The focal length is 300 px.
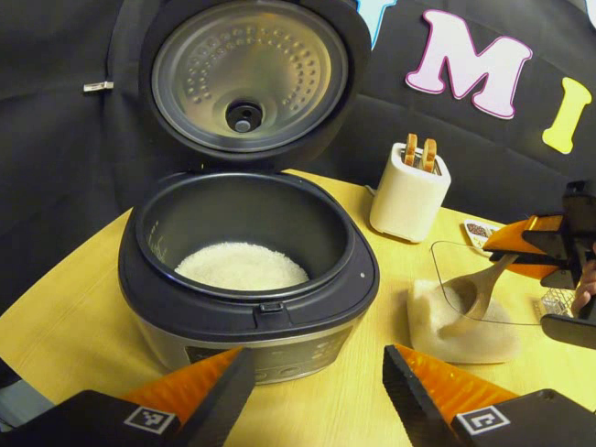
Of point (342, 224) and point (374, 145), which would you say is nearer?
point (342, 224)

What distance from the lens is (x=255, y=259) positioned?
0.36m

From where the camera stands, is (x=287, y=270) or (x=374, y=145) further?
(x=374, y=145)

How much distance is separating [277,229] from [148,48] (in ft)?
0.92

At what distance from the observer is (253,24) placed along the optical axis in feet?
0.69

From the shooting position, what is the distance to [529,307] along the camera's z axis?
409 millimetres

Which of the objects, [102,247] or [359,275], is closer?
[359,275]

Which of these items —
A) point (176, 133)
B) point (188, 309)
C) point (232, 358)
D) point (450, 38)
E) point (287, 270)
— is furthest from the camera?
point (450, 38)

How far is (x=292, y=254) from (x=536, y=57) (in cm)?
93.8

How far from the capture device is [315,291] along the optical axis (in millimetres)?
210

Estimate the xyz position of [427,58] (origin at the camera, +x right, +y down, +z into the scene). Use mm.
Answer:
(330, -496, 600)

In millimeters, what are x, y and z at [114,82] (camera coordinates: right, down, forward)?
(-567, -475, 661)

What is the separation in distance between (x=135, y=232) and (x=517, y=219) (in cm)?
102.0

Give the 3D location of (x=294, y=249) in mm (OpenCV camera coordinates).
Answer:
(-5, 38, 369)

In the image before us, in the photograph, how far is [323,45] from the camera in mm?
239

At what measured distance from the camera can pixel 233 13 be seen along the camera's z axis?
0.626ft

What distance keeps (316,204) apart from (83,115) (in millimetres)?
788

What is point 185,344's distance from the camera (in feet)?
0.56

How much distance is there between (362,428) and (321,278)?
0.635 feet

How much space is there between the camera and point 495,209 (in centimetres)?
77.1

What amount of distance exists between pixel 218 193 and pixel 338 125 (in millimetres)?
166

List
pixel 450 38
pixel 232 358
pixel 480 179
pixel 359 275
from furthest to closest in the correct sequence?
pixel 480 179
pixel 450 38
pixel 359 275
pixel 232 358

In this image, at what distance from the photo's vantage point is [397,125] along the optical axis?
710mm
